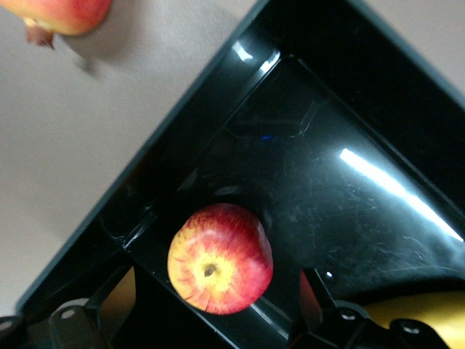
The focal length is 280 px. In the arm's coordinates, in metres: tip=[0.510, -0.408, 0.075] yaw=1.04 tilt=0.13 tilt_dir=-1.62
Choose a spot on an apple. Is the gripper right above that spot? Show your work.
Apple: at (220, 259)
Going straight down, the gripper lands at: (220, 275)
Offset right in the picture ≈ 0.000 m
Offset up in the picture ≈ 0.009 m
Picture right, in the arm's axes = (cos(yaw), sin(yaw)) = (cos(1.04), sin(1.04)) = (0.506, 0.862)
Picture up, in the arm's axes = (-sin(yaw), cos(yaw)) = (-0.862, 0.506)
Move = offset right · picture right + offset up · picture up = 0.000 · (0.506, 0.862) + 0.009 · (-0.862, 0.506) = (-0.008, 0.005) m
New position = tip + move = (0.510, -0.408) + (-0.008, 0.005) = (0.502, -0.403) m
Distance to move = √((-0.008)² + 0.005²) = 0.009 m
Lined up (within 0.02 m)? 0.009 < 0.02, so yes
